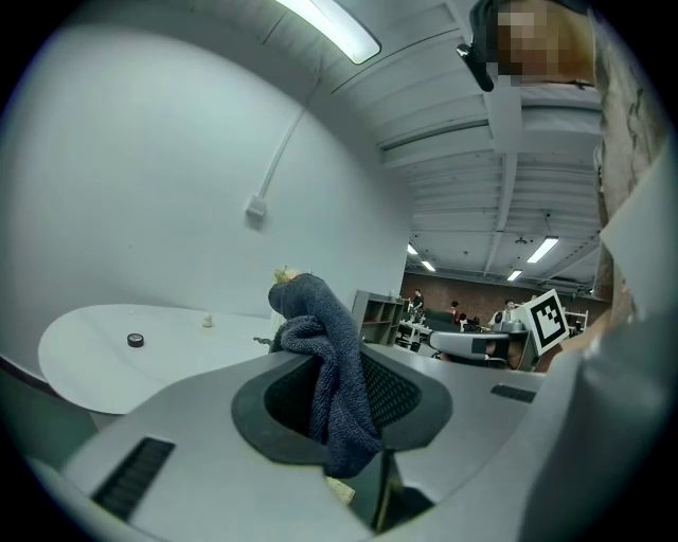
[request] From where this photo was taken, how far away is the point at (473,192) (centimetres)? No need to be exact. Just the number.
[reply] 168
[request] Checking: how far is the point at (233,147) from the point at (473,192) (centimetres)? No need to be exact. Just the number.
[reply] 265
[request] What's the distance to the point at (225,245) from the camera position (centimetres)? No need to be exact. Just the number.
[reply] 68
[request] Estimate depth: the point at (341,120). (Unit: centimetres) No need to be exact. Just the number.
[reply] 109
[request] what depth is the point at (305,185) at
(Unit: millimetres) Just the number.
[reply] 954
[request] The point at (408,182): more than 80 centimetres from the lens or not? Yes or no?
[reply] yes
